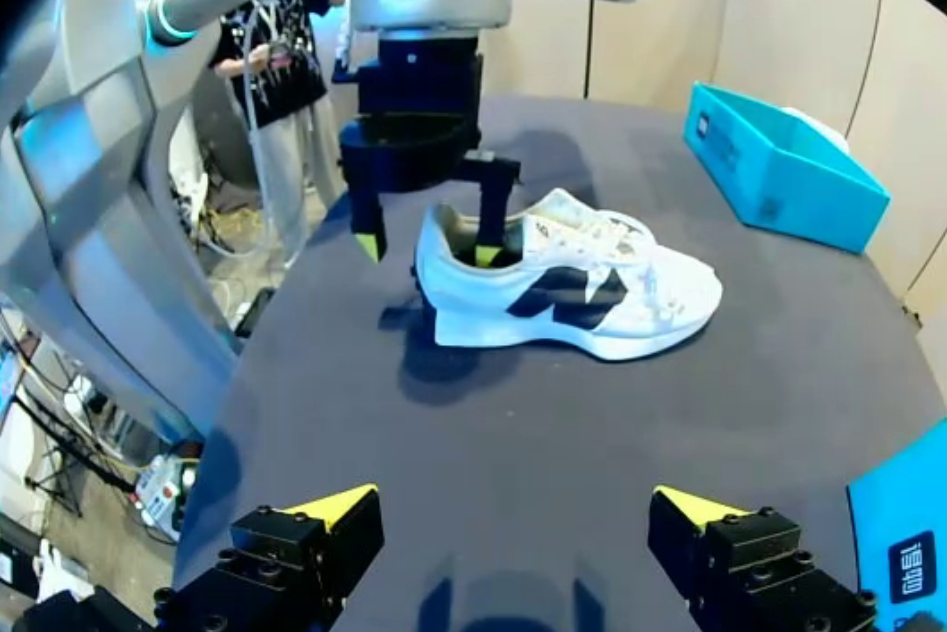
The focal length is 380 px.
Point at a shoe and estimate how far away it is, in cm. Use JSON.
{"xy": [582, 278], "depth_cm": 29.4}
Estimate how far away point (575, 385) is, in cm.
32.3
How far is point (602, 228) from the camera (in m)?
0.30
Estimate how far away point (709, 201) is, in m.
0.52
